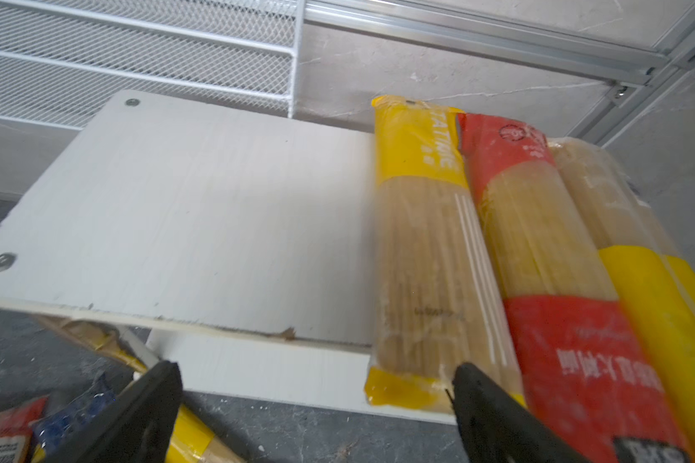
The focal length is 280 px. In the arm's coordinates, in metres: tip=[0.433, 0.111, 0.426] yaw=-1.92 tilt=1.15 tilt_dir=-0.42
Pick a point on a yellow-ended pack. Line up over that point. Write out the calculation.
Yellow-ended pack: pixel (424, 245)
Spot straight below the gripper: (271, 438)
Gap right in the image ≈ 0.077 m
Gap up in the image ≈ 0.078 m
Image right, in the arm's axes = (cos(yaw), sin(yaw)) = (cos(-1.92), sin(-1.92)) = (-0.342, -0.940)
Image up, in the arm's axes = (-sin(yaw), cos(yaw)) = (0.940, -0.342)
Move = gap right × image right + gap up × image up = 0.077 × (-0.342, -0.940) + 0.078 × (0.940, -0.342) = (0.047, -0.099) m
Target = tip + move = (0.433, 0.111) + (0.047, -0.099) = (0.480, 0.012) m
Distance to move = √(0.047² + (-0.099)²) = 0.110 m
Lined up to begin with (within 0.02 m)? 0.110 ≥ 0.02, so no
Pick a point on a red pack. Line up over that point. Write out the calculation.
Red pack: pixel (542, 245)
Spot straight below the gripper: (271, 438)
Gap right in the image ≈ 0.162 m
Gap up in the image ≈ 0.084 m
Image right, in the arm's axes = (cos(yaw), sin(yaw)) = (cos(-1.92), sin(-1.92)) = (-0.342, -0.940)
Image up, in the arm's axes = (-sin(yaw), cos(yaw)) = (0.940, -0.342)
Move = gap right × image right + gap up × image up = 0.162 × (-0.342, -0.940) + 0.084 × (0.940, -0.342) = (0.024, -0.181) m
Target = tip + move = (0.433, 0.111) + (0.024, -0.181) = (0.457, -0.070) m
Distance to move = √(0.024² + (-0.181)²) = 0.183 m
Lined up to begin with (within 0.02 m)? 0.183 ≥ 0.02, so no
